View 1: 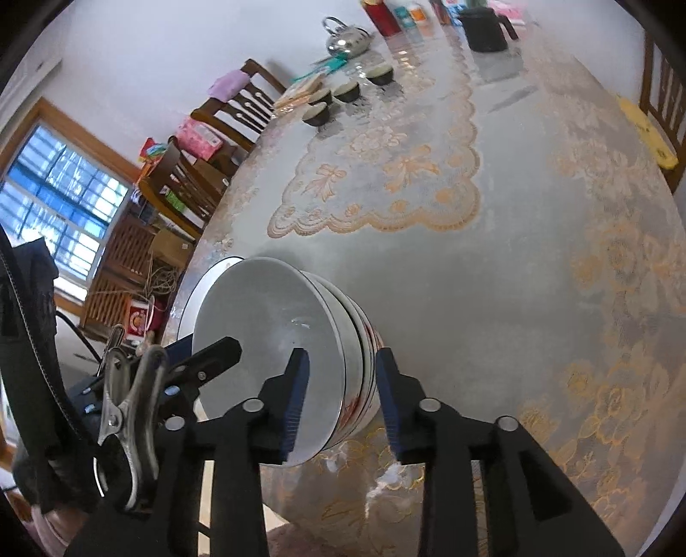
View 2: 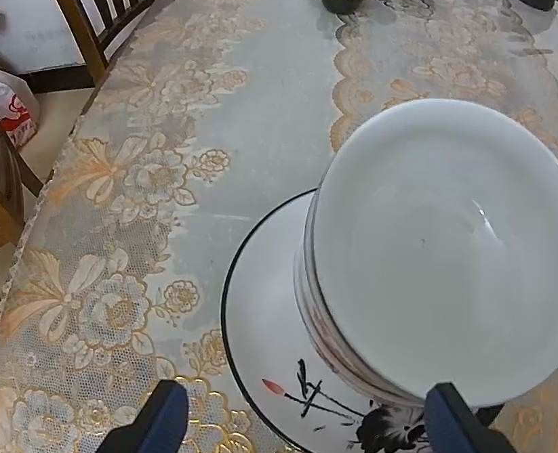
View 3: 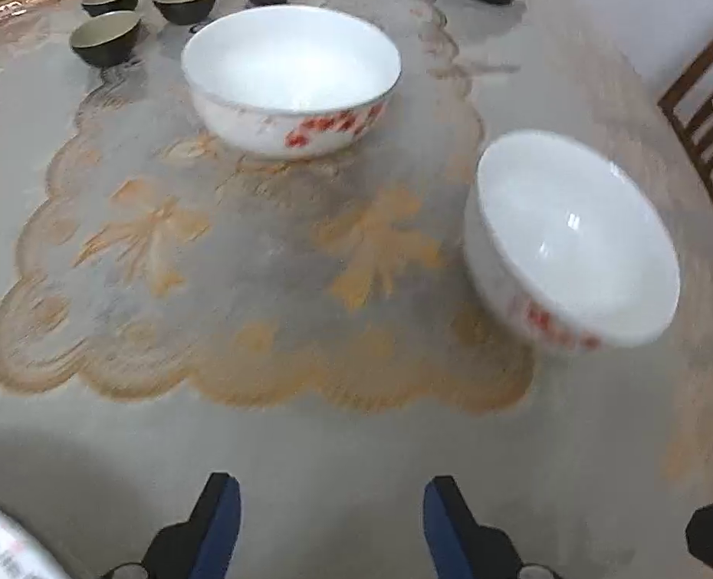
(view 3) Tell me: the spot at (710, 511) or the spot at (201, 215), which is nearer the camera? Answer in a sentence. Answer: The nearer one is the spot at (710, 511).
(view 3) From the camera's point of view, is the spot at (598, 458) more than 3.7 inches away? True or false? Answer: true
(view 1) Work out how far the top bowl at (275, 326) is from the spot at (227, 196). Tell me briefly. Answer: About 19.8 inches apart.
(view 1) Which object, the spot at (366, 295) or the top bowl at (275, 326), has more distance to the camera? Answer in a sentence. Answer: The spot at (366, 295), it's more distant.
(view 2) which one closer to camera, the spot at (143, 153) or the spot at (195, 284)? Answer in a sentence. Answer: The spot at (195, 284) is in front.
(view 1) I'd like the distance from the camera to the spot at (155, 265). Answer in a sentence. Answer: Its depth is about 61.9 inches.
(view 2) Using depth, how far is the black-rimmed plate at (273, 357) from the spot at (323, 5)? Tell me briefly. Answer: About 18.0 inches apart.
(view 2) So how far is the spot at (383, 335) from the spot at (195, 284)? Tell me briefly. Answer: 6.7 inches or so.
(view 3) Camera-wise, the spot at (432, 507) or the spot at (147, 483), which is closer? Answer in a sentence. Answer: I'd say the spot at (432, 507).
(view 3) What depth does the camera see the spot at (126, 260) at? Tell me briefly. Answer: 9.2 inches.
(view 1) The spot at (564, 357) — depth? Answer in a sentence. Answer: The depth is 5.5 inches.
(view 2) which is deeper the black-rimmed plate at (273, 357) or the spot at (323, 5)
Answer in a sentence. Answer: The spot at (323, 5) is more distant.
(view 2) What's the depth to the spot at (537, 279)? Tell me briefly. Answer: Depth: 6.4 inches.
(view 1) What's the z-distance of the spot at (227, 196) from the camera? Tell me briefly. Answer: About 21.6 inches from the camera.
